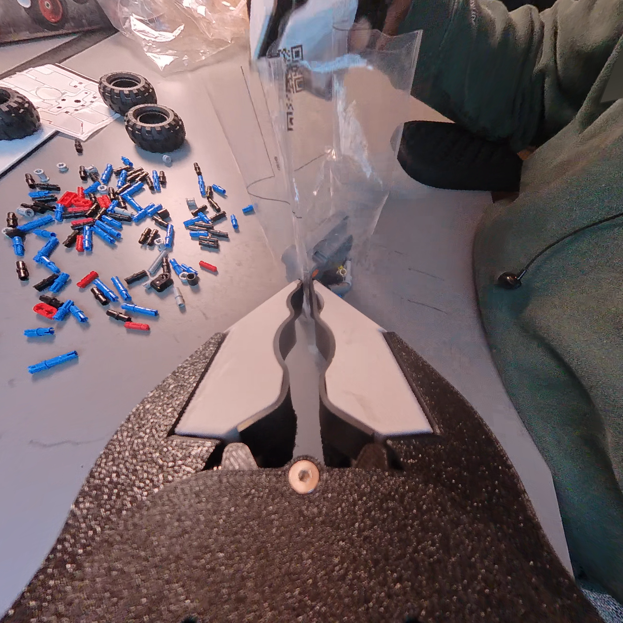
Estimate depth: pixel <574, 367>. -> roughly 170 mm
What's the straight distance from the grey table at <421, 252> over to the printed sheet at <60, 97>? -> roughly 439 mm
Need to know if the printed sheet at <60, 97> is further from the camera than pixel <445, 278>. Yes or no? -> yes
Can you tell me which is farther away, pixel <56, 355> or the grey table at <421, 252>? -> the grey table at <421, 252>
